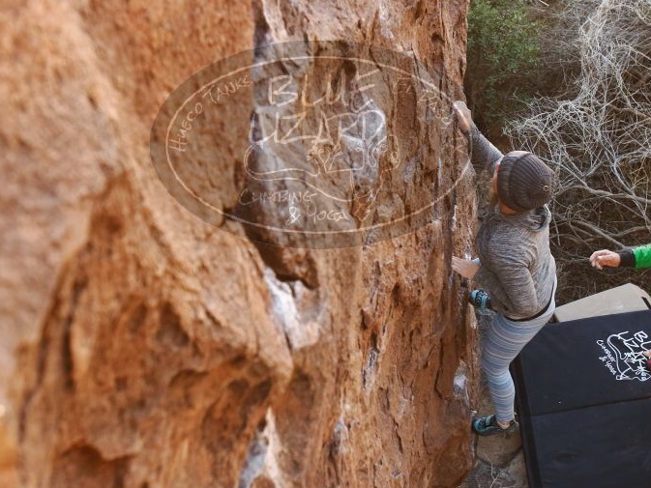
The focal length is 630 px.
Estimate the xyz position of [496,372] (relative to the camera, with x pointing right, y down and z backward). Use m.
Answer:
(0.81, 0.61, -2.99)

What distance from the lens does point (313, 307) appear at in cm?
149

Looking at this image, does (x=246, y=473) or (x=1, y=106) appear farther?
(x=246, y=473)

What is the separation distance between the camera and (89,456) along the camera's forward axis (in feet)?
3.46

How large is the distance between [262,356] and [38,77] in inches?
25.7

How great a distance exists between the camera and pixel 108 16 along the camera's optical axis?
1.08 m

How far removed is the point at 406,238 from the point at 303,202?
2.67 feet

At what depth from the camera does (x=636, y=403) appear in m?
3.25

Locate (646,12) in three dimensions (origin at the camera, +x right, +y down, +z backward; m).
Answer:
(2.25, -1.63, -4.48)

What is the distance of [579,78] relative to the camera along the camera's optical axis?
4679mm

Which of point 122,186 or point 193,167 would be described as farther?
point 193,167

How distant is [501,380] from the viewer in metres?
3.00

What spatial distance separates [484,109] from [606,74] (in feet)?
2.89

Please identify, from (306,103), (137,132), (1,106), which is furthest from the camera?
(306,103)

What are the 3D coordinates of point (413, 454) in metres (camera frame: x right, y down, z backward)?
(0.35, 0.85, -2.55)

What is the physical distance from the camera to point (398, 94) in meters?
2.16

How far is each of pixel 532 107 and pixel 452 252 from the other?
2.29 m

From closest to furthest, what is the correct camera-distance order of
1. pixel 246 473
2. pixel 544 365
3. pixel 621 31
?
pixel 246 473 → pixel 544 365 → pixel 621 31

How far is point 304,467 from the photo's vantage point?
1487mm

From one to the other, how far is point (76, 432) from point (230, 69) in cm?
79

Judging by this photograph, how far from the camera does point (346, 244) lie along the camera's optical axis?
1.67 metres

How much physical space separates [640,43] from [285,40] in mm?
3892

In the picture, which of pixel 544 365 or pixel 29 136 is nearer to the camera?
pixel 29 136
